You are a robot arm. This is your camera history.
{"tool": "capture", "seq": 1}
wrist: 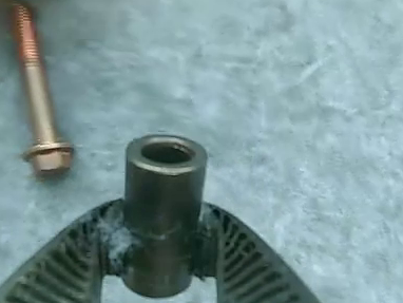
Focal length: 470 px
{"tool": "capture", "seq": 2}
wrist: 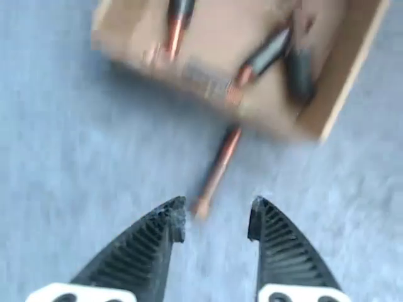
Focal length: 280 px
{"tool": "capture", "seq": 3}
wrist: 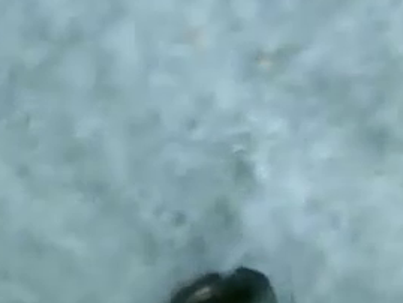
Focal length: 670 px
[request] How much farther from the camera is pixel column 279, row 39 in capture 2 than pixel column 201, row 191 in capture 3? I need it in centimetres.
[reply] 9.6 cm
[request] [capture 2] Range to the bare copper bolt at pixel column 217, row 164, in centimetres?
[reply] 20.5 cm
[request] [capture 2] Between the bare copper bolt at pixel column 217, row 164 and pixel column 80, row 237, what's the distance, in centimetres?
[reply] 11.0 cm
